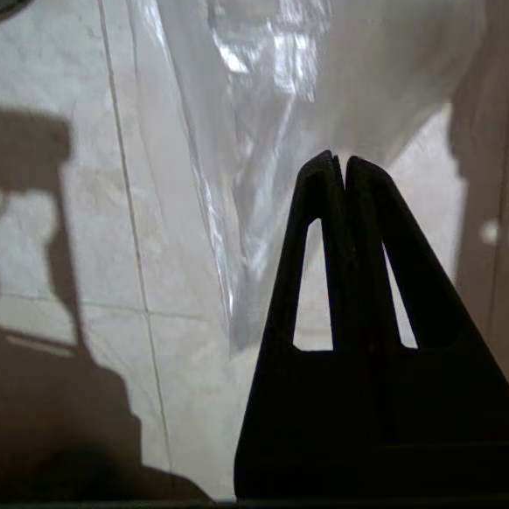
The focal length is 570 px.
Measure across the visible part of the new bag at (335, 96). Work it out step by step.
Actual size ≈ 24.9 cm
Opposite edges: (139, 120), (460, 81)
Apparent size = √((460 - 139)² + (120 - 81)²) = 323 px
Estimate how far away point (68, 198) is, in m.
0.501
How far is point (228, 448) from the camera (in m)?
0.572
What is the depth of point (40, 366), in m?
0.589
